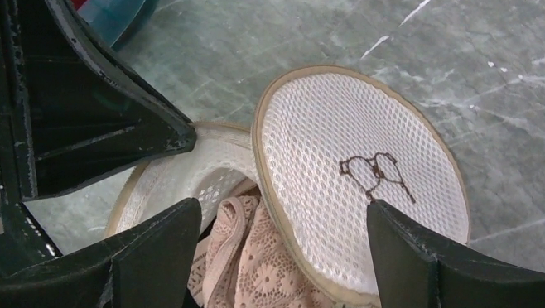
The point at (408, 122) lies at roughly 24.9 cm from the camera.
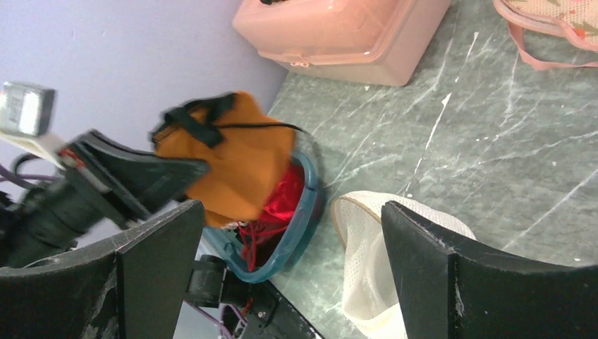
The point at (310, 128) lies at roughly 69.9 cm from the camera.
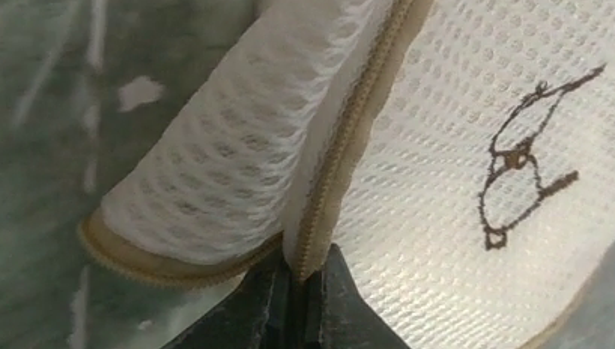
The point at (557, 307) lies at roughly 21.0 cm from the camera.
